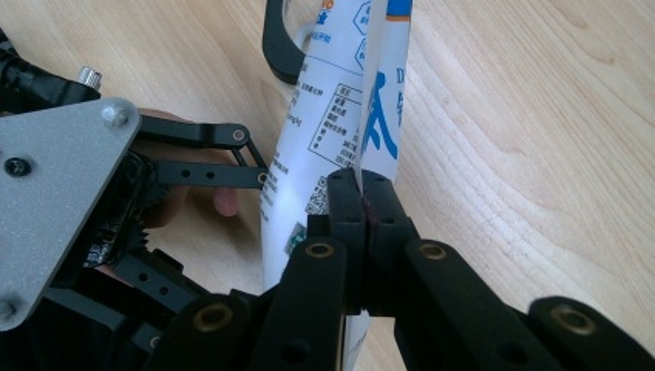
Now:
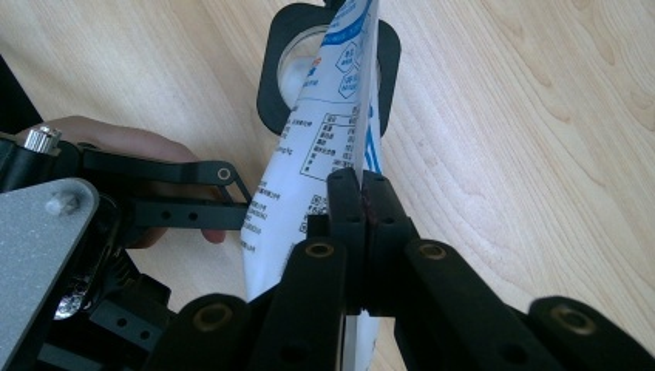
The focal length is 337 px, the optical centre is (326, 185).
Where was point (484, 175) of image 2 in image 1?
[521, 130]
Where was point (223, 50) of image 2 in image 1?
[230, 25]
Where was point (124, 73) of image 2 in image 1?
[133, 58]
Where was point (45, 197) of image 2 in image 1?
moved
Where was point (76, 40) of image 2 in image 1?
[87, 31]
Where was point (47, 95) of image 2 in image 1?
hidden
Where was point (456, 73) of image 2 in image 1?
[477, 24]
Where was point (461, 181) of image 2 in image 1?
[496, 139]
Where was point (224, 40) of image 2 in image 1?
[231, 16]
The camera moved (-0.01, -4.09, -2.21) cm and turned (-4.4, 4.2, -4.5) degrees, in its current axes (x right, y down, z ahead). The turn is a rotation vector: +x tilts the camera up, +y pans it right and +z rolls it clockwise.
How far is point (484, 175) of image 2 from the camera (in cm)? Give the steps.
Match in image 1: (521, 130)
Lens distortion: small
Corrected for the turn = (521, 130) rotated by (4.4, -4.2, 4.5) degrees = (496, 120)
Shift in y = 120 - 175 = -55 px
Pixels from centre = 120 - 185 = -65 px
Depth = (focal length × move down - pixels from centre × move ahead) / shift = (337 × (-4.09) - (-65) × (-2.21)) / (-55) = (-1378.33 - 143.65) / (-55) = -1521.98 / (-55) = 27.7 cm
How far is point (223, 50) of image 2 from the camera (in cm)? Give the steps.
Match in image 1: (230, 25)
Lens distortion: small
Corrected for the turn = (230, 25) rotated by (4.4, -4.2, 4.5) degrees = (213, -21)
Shift in y = -21 - 50 = -71 px
Pixels from centre = -21 - 185 = -206 px
Depth = (focal length × move down - pixels from centre × move ahead) / shift = (337 × (-4.09) - (-206) × (-2.21)) / (-71) = (-1378.33 - 455.26) / (-71) = -1833.59 / (-71) = 25.8 cm
